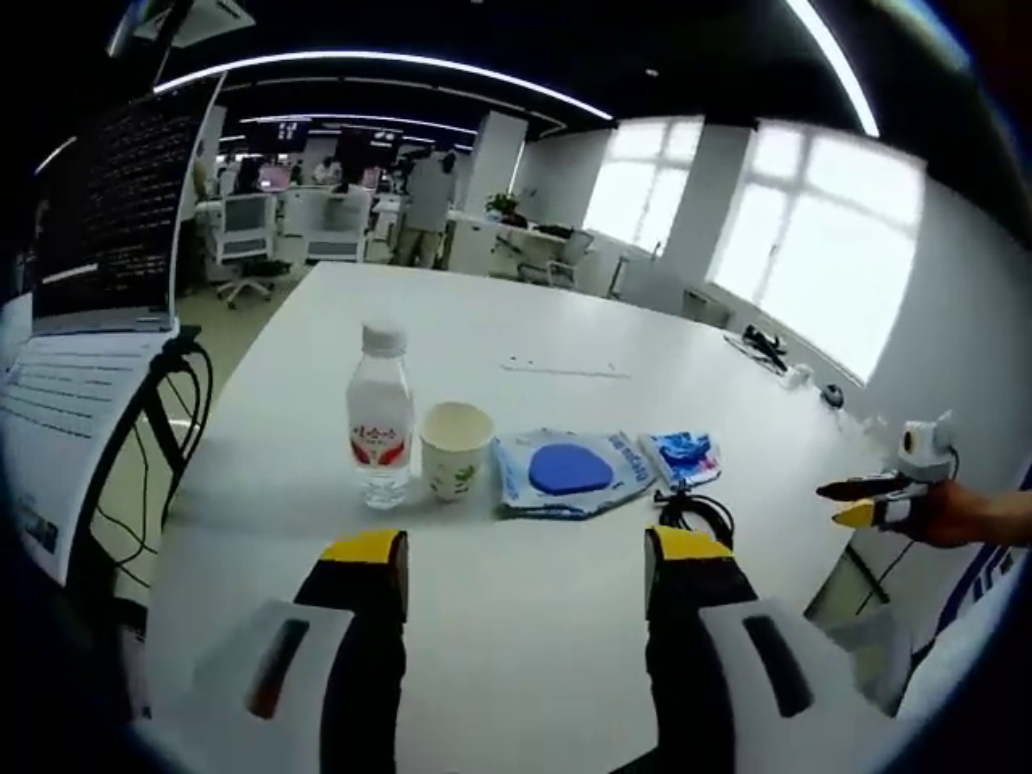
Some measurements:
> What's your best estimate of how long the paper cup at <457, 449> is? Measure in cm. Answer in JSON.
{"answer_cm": 10}
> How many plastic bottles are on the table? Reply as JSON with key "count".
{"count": 1}
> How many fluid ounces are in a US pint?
There are 16 US fluid ounces in a US pint.
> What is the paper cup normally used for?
It is normally used for holding a drink.
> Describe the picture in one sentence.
A gripper with yellow-tipped jaws faces a white table holding a bottle, a cup, two packets and a black cable, in an office with people and desks behind.
